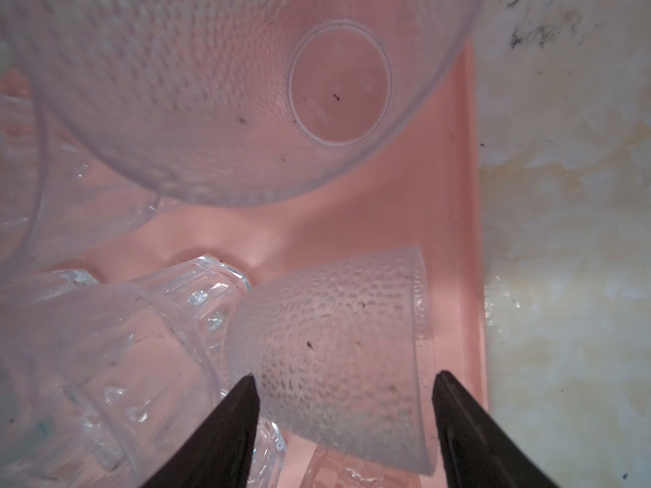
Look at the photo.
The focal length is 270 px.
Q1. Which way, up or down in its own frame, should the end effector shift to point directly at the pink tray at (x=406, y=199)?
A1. Up.

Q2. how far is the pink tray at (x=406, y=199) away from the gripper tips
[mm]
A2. About 82 mm.

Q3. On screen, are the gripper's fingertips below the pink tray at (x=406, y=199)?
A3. Yes.

